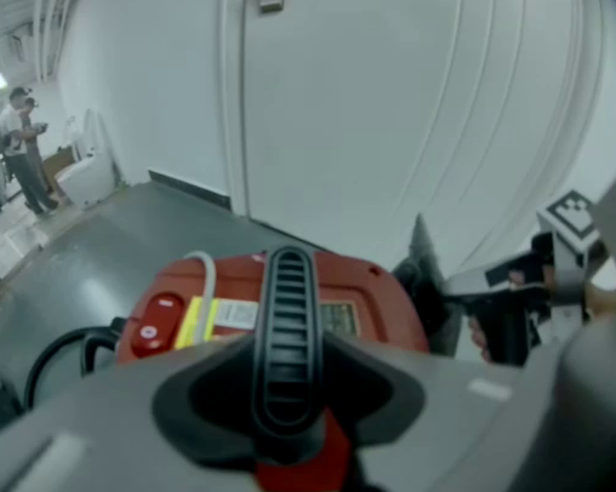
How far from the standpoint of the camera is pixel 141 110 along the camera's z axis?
0.67m

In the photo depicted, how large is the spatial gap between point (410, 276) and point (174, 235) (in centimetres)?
90.9

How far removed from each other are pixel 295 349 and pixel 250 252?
0.66 m

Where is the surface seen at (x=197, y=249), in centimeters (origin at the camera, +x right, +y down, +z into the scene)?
(-46.7, 1.4, 68.7)

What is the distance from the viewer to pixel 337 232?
0.69 meters

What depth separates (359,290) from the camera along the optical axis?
148 mm

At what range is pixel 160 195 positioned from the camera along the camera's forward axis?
92.3 cm

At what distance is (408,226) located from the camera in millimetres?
565

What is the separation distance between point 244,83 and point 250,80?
2.5 centimetres

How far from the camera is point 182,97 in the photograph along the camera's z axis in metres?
0.56

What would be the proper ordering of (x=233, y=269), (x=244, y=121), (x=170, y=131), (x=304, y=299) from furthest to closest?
(x=170, y=131) > (x=244, y=121) > (x=233, y=269) > (x=304, y=299)

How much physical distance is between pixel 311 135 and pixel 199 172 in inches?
25.64

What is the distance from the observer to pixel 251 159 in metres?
0.63

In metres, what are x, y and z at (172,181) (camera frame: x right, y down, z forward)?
(-0.857, -0.421, 0.946)

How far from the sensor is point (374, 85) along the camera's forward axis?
0.36 meters

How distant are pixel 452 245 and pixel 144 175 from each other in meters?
1.93

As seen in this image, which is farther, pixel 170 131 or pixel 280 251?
pixel 170 131

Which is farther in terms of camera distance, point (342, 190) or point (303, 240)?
point (303, 240)

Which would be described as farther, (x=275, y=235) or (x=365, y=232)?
(x=275, y=235)

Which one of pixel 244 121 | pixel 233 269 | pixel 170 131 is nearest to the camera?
pixel 233 269

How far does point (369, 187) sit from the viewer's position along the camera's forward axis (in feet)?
1.77

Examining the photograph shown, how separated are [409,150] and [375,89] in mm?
181

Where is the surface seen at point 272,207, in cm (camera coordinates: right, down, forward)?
(-14.9, -16.2, 74.9)
